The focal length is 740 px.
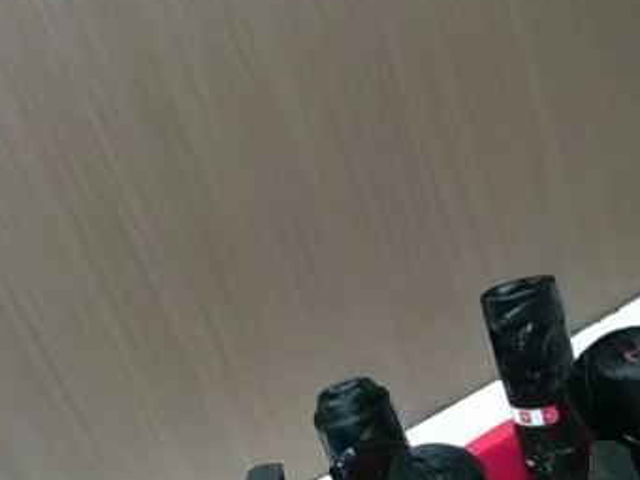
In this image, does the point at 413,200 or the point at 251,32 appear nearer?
the point at 251,32

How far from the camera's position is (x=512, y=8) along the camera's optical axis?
1.955ft

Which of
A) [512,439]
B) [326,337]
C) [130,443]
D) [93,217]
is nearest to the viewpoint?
[512,439]

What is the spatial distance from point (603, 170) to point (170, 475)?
1.471ft

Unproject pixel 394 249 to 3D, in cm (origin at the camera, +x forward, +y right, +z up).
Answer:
(59.9, 6.1, -0.7)

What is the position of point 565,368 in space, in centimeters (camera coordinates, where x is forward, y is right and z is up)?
(42.2, 14.4, -7.5)

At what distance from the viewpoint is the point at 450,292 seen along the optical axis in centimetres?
62.4

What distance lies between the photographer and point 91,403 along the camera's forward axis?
541 millimetres

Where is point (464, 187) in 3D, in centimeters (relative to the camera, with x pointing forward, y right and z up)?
(61.0, 12.1, 4.4)

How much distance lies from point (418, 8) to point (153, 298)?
0.295 meters

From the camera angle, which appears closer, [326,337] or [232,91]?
[232,91]

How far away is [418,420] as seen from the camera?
2.083 feet

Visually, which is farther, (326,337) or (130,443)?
(326,337)

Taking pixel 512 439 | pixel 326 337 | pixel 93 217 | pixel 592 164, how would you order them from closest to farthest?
pixel 512 439
pixel 93 217
pixel 326 337
pixel 592 164

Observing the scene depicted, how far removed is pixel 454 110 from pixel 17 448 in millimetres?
405

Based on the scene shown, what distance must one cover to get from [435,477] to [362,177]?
0.321m

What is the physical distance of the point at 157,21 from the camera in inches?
20.15

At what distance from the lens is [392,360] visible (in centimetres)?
61.6

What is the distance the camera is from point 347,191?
577mm

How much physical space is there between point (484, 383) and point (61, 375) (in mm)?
346

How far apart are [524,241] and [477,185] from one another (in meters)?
0.072

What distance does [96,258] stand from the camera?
52.6cm

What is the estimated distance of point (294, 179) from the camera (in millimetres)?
561
